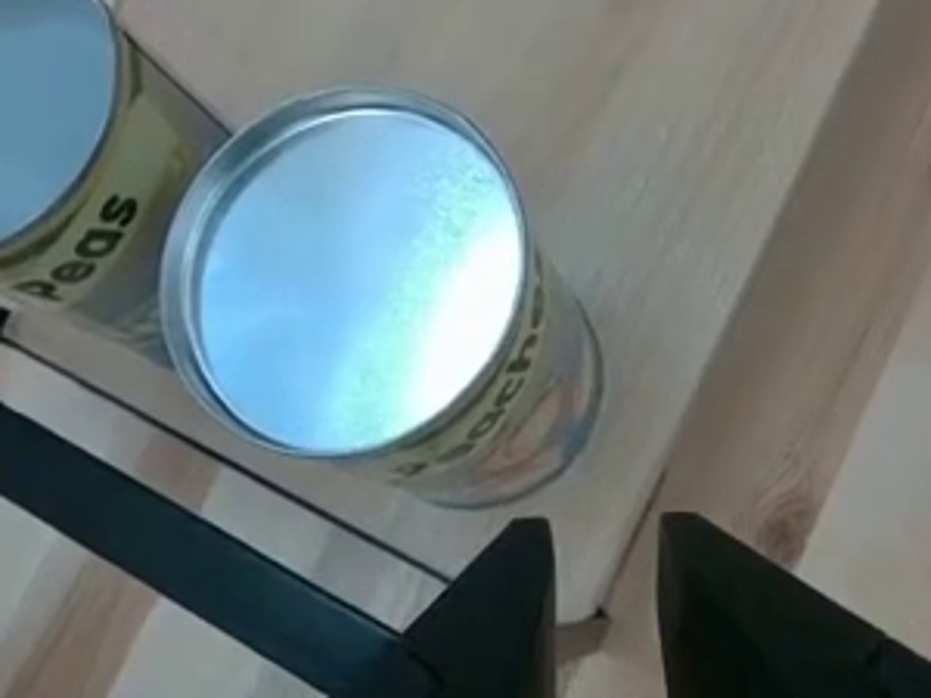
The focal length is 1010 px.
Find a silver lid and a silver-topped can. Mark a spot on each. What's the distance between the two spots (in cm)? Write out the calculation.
Silver lid: at (346, 262), depth ≈ 17.8 cm
Silver-topped can: at (20, 141), depth ≈ 19.9 cm
Difference across the image ≈ 7.4 cm
Depth difference = 19.9 − 17.8 = 2.1 cm
Total distance = √(difference across the image² + depth difference²) = √(7.4² + 2.1²) = 7.7 cm
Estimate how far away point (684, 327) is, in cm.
25.9
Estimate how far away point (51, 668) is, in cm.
32.6
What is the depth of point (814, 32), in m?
0.269
